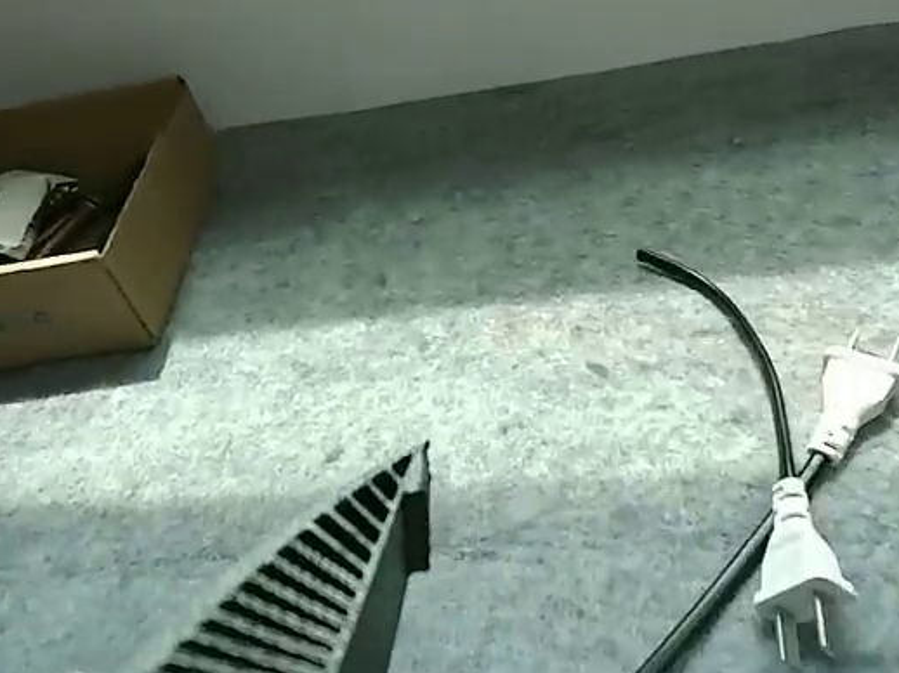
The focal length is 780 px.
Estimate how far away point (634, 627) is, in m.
0.21
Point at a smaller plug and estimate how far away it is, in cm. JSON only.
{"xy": [804, 580], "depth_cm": 19.3}
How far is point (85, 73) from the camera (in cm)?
43.8
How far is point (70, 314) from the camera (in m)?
0.32
